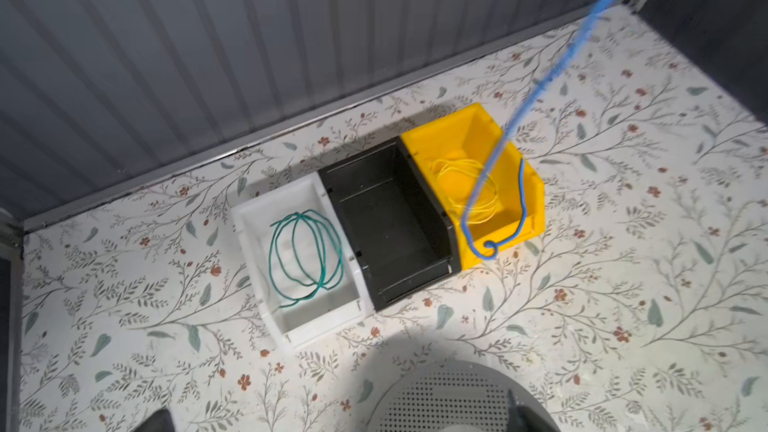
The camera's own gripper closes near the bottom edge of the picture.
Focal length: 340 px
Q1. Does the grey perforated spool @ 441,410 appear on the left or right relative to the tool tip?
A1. right

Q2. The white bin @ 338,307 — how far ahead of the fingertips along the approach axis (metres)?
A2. around 0.296 metres

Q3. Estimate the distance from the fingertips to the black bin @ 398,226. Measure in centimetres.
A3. around 40.1 centimetres

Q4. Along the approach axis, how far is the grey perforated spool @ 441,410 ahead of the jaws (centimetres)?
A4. around 16.2 centimetres

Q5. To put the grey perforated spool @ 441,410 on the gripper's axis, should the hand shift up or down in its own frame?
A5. down

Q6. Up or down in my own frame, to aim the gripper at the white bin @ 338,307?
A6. down

